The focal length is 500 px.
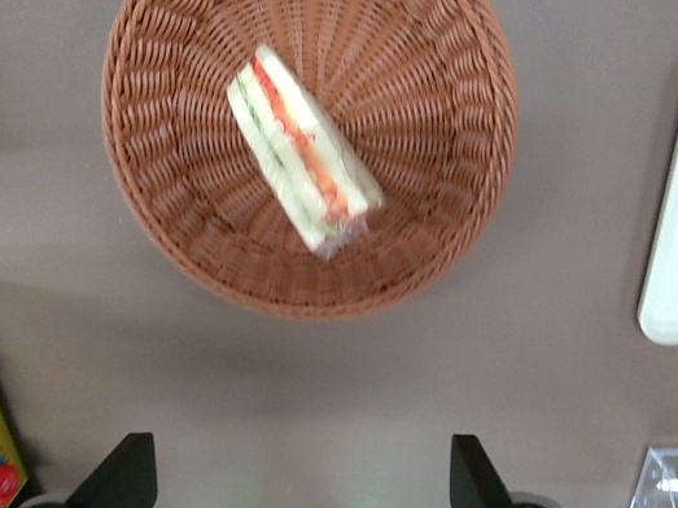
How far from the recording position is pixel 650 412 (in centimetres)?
51.6

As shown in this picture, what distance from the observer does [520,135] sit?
0.408m

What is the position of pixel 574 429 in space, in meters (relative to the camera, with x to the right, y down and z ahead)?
(0.255, 0.190, 0.530)

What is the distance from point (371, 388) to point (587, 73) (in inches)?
13.53

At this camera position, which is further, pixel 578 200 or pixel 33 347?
pixel 33 347

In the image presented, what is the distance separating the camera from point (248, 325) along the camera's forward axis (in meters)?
0.492

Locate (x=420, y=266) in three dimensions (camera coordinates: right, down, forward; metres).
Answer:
(0.066, 0.010, 0.406)

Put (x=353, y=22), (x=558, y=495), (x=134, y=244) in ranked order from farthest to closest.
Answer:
(x=558, y=495)
(x=134, y=244)
(x=353, y=22)

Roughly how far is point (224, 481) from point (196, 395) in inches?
5.06

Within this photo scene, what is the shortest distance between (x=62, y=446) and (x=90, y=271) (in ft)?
0.783

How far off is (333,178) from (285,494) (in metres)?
0.433

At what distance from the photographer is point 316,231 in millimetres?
314

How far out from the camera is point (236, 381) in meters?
0.519

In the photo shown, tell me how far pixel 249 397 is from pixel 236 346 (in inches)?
2.55

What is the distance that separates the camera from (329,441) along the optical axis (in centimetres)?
54.8

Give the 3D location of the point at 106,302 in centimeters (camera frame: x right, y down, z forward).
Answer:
(-22.5, 4.7, 48.6)

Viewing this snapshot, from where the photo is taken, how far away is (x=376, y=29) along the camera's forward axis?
373 mm

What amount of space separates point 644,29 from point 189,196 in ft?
1.219

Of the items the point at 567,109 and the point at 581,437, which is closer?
the point at 567,109

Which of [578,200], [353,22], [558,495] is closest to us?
[353,22]

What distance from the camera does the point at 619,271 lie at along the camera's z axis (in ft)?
1.486

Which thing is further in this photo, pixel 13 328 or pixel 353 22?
pixel 13 328

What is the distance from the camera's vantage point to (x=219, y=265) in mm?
421
